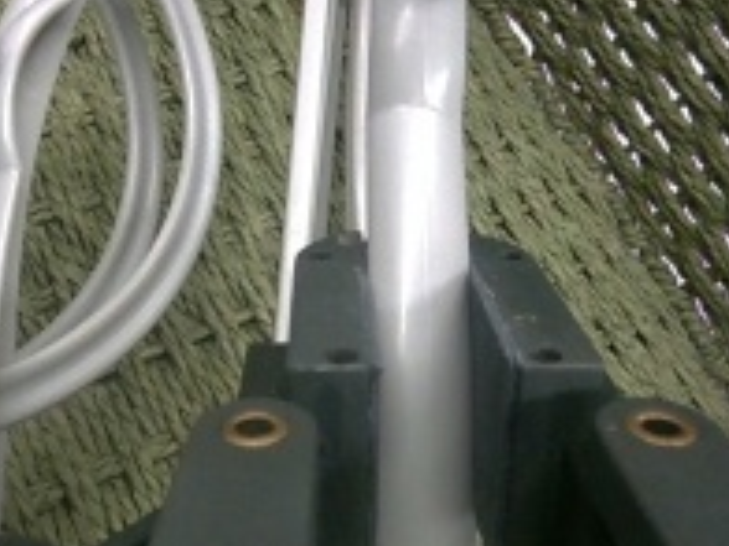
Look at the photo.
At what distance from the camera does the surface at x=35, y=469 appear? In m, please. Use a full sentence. In this image, the depth of the surface at x=35, y=469 is roughly 0.189m.
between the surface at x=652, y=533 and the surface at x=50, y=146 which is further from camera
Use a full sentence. Depth comparison of the surface at x=652, y=533 and the surface at x=50, y=146: the farther is the surface at x=50, y=146.
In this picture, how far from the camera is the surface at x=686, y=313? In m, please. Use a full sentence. The distance between the camera and the surface at x=686, y=313 comes out to 0.253m.
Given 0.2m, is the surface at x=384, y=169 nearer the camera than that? Yes.
